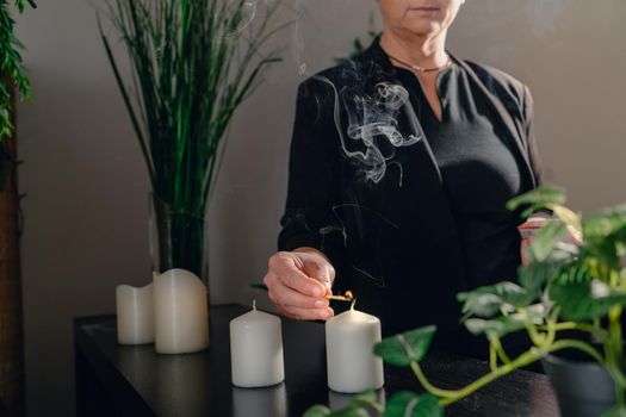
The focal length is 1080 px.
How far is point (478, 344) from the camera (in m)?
1.854
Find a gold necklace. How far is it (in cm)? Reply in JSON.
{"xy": [422, 68], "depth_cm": 196.5}
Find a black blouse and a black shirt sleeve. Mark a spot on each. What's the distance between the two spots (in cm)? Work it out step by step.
Black blouse: pixel (409, 186), depth ≈ 193.1 cm
Black shirt sleeve: pixel (314, 174), depth ≈ 203.9 cm
Gap in the image plane ≈ 17.2 cm
Depth gap = 203.9 - 193.1 = 10.8 cm
Straight-line distance = sqrt(gap in the image plane^2 + depth gap^2) = sqrt(17.2^2 + 10.8^2) = 20.3 cm
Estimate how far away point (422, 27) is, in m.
1.943
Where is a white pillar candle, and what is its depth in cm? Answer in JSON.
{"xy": [353, 352], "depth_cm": 151.3}
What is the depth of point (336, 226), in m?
2.012
